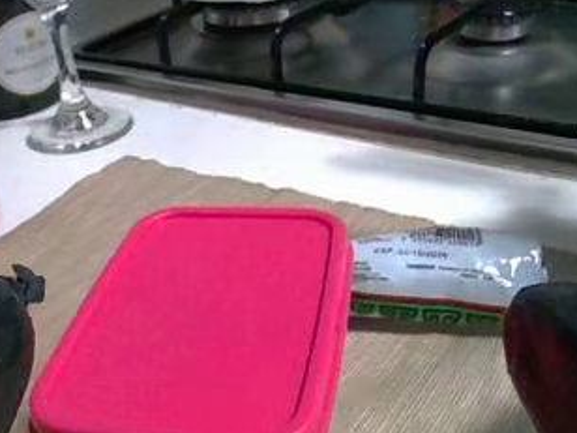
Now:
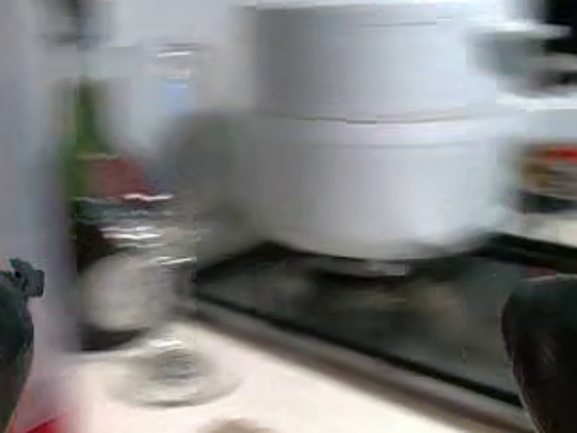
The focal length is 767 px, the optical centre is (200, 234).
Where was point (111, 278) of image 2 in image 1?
[0, 38]
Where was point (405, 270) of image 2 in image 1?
[297, 11]
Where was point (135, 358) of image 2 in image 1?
[33, 121]
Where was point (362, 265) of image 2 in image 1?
[256, 12]
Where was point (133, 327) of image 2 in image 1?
[31, 87]
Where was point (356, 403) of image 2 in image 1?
[247, 130]
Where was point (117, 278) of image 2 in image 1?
[5, 37]
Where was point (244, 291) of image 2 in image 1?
[143, 49]
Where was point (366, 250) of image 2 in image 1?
out of view
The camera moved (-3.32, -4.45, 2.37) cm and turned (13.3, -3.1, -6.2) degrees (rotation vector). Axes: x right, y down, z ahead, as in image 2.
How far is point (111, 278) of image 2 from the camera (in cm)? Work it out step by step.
In image 1: (0, 38)
Lens distortion: small
Without the rotation = (0, 38) rotated by (-13.3, 3.1, 6.2) degrees = (62, 204)
Disparity in y = 204 - 278 = -74 px
Pixels from centre = 204 - 234 = -30 px
Depth = (focal length * move down - pixels from centre * move ahead) / disparity = (767 * (-4.45) - (-30) * 2.37) / (-74) = (-3413.15 - (-71.1)) / (-74) = -3342.05 / (-74) = 45.2 cm
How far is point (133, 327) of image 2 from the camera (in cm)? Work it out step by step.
In image 1: (31, 87)
Lens distortion: small
Without the rotation = (31, 87) rotated by (-13.3, 3.1, 6.2) degrees = (84, 252)
Disparity in y = 252 - 327 = -75 px
Pixels from centre = 252 - 234 = 18 px
Depth = (focal length * move down - pixels from centre * move ahead) / disparity = (767 * (-4.45) - 18 * 2.37) / (-75) = (-3413.15 - 42.66) / (-75) = -3455.81 / (-75) = 46.1 cm
